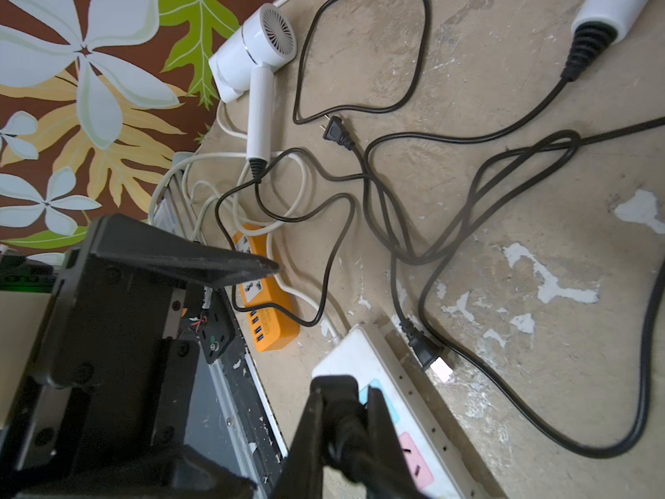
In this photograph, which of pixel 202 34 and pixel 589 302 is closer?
pixel 589 302

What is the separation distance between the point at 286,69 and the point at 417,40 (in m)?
0.213

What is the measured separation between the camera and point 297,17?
1.401ft

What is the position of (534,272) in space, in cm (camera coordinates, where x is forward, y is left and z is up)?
(20.6, -15.1, -1.6)

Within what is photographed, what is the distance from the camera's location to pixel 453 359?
0.233 metres

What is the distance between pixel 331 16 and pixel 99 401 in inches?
17.81

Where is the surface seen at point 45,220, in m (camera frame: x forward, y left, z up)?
(0.546, 0.552, 0.052)

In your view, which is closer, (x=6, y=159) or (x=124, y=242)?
(x=124, y=242)

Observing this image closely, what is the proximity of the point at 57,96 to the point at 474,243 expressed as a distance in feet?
2.089

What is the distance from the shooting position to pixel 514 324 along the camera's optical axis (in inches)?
8.27

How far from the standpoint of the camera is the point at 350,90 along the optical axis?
1.120 ft

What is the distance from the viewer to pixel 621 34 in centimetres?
18.0

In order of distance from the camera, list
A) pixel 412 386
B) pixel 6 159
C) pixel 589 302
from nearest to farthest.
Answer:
pixel 589 302
pixel 412 386
pixel 6 159

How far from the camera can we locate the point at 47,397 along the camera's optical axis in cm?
11.6

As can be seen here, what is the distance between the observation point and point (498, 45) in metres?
0.243

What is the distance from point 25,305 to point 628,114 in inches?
13.84

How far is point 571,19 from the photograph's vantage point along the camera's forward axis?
0.213 m

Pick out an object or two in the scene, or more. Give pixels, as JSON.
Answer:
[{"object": "white power strip", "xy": [397, 415]}]
